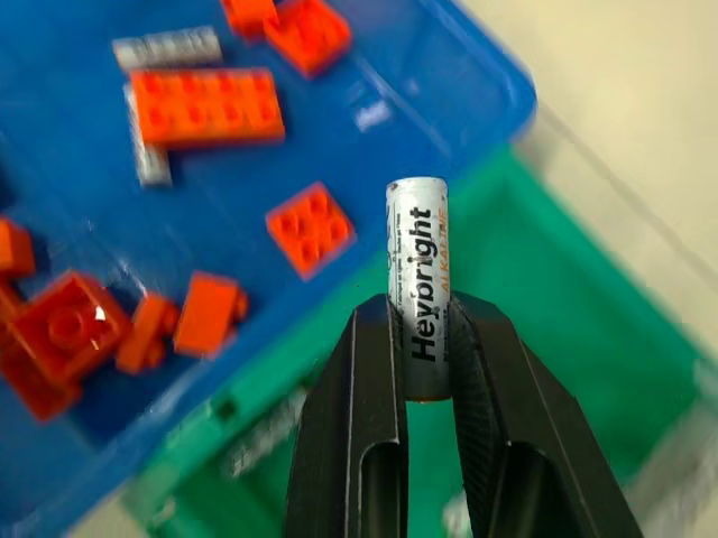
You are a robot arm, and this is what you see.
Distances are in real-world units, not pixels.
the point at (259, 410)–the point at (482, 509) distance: 3 inches.
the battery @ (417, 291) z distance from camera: 4 inches.
